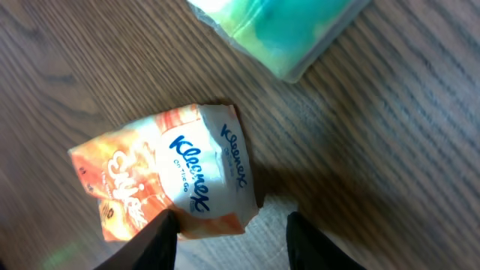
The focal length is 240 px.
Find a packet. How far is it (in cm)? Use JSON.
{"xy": [169, 162], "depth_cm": 8.7}
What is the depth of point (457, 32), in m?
0.07
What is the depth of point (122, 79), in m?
0.13
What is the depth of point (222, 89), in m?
0.11
